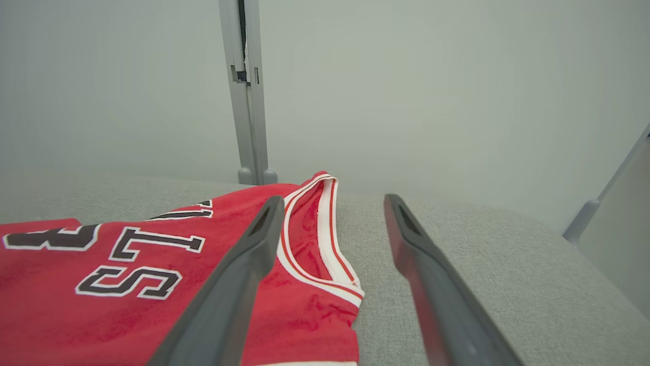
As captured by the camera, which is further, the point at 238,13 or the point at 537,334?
the point at 238,13

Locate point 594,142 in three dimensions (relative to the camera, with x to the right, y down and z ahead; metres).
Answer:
(0.678, -0.098, 0.598)

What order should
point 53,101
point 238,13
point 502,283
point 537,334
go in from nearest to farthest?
1. point 537,334
2. point 502,283
3. point 238,13
4. point 53,101

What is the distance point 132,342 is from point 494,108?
2.372 ft

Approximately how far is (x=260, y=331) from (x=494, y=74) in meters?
0.651

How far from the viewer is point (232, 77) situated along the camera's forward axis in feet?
1.895

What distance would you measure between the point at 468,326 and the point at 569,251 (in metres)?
0.408

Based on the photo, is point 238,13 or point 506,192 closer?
point 238,13

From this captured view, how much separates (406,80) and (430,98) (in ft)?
0.236

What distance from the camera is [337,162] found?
0.671 meters

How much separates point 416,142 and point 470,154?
147mm

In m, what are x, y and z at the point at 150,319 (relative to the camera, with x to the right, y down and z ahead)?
(-0.120, 0.096, 0.169)

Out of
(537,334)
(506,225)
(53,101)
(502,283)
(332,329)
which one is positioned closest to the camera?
(332,329)

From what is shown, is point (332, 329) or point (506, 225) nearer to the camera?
point (332, 329)

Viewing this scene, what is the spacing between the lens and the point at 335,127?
0.623m

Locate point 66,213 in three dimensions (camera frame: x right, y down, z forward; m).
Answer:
(-0.321, 0.040, 0.300)

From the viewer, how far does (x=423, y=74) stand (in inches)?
21.68

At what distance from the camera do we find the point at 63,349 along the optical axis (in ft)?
0.468

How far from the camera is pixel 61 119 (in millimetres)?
653

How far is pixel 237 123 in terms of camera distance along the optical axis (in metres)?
0.635

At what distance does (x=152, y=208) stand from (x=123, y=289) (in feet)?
0.579

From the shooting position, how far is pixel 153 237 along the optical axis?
19.3cm

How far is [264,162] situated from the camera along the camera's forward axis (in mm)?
688
